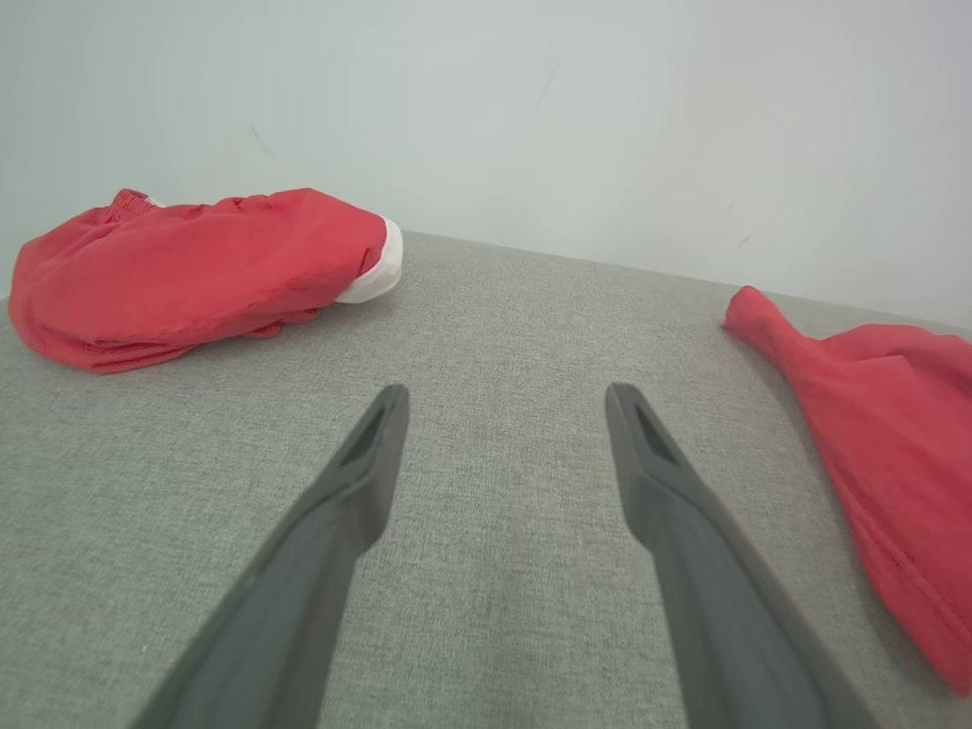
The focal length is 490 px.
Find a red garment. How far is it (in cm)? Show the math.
Location: (197, 274)
Endpoints: (8, 309), (383, 217)
Apparent size = sqrt((383 - 8)^2 + (309 - 217)^2) = 386 px
True size ≈ 19.3 cm
Distance = focal length * true size / apparent size = 490 * 19.3 / 386 = 24.5 cm
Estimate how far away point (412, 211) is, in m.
0.59
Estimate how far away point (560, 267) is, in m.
0.40
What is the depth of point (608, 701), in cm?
15.3
